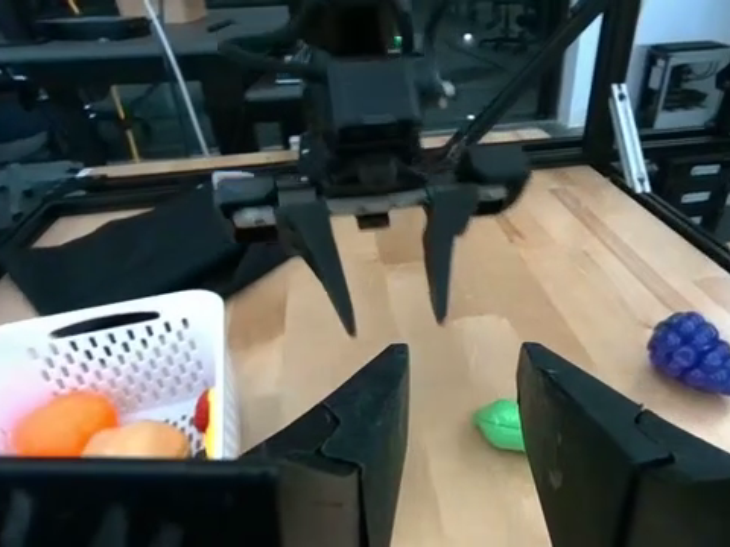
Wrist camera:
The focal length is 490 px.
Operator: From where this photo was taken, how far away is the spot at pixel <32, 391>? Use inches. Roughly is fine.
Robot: 13 in
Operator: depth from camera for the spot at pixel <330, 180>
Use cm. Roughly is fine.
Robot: 29 cm
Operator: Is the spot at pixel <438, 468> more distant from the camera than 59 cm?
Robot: no
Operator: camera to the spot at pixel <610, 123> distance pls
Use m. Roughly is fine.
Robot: 0.65 m
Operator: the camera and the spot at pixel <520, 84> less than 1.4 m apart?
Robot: yes
